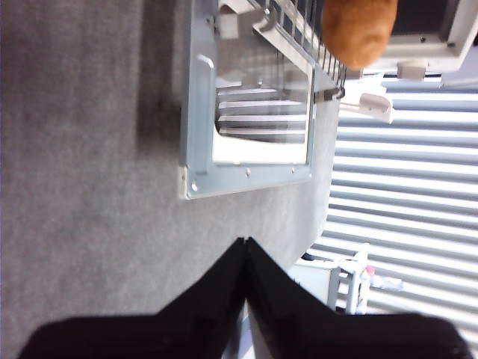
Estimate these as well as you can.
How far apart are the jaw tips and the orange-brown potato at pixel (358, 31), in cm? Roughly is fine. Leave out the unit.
22
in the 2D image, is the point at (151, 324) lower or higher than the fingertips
lower
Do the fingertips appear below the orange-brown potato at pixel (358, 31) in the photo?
yes
